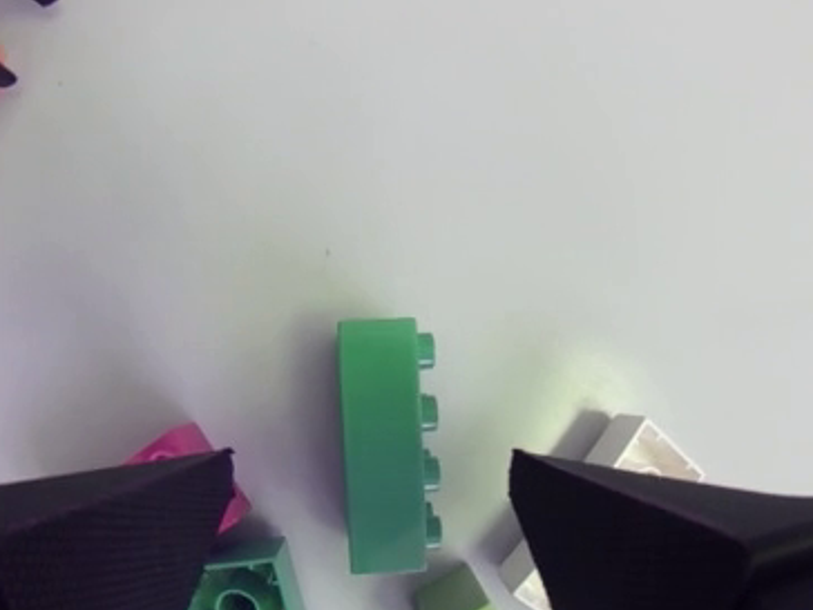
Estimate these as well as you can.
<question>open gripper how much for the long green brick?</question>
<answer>About 0.019 m, judging by the image.</answer>
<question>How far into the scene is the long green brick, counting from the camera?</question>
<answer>Estimated at 0.118 m.</answer>
